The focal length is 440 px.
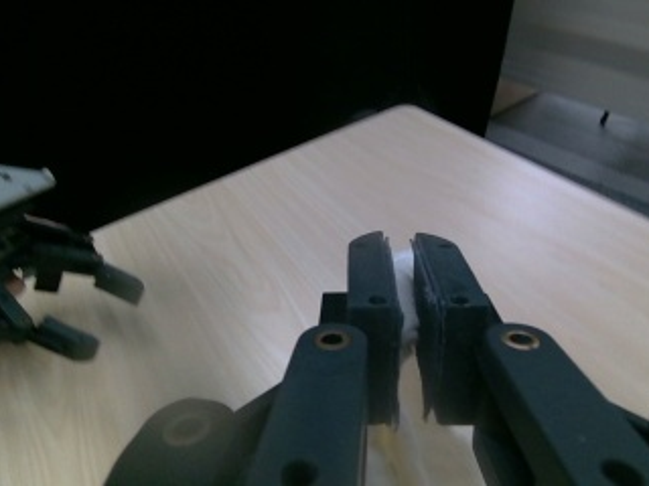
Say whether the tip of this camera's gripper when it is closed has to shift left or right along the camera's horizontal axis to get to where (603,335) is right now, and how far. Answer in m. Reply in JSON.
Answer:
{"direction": "right", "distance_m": 0.199}

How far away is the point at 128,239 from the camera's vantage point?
0.505m

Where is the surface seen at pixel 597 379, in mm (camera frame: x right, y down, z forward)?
(196, 98, 299)

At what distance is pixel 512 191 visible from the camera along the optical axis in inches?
18.53

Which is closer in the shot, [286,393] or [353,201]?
[286,393]

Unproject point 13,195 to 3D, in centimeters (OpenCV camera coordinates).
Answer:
(-21.3, -3.3, 31.8)

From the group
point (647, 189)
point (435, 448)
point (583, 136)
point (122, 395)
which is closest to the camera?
point (435, 448)

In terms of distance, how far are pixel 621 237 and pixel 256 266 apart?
0.352 meters

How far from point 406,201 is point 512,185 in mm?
121

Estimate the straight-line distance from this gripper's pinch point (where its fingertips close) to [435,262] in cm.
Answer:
2.3

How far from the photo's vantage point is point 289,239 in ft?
1.521

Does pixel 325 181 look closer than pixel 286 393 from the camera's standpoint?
No

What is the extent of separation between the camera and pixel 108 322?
1.364ft

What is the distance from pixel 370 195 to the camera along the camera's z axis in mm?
501

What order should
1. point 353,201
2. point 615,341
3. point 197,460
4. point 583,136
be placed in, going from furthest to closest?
1. point 583,136
2. point 353,201
3. point 615,341
4. point 197,460

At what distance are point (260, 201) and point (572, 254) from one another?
33.7 cm

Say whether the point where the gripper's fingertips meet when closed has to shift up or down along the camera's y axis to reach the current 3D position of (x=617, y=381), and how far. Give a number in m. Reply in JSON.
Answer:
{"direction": "down", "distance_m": 0.091}

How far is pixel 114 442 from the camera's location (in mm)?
327

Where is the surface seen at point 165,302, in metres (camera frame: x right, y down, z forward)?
(-0.147, 0.056, 0.423)

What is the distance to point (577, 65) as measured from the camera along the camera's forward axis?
4.441 ft

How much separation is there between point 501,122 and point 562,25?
498 millimetres

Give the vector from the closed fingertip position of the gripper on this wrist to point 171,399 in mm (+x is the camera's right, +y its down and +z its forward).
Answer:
(-134, 112, 234)

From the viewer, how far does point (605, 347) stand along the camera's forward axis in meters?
0.316

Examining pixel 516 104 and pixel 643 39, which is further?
pixel 516 104

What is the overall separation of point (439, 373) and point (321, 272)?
1.134 feet

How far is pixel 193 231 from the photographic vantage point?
0.498 metres

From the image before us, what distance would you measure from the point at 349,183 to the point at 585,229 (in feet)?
0.848
